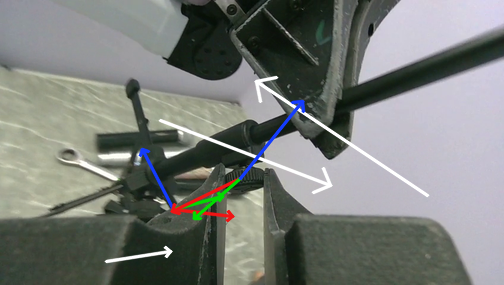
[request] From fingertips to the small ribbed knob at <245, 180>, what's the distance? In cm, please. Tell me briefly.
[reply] 3 cm from the fingertips.
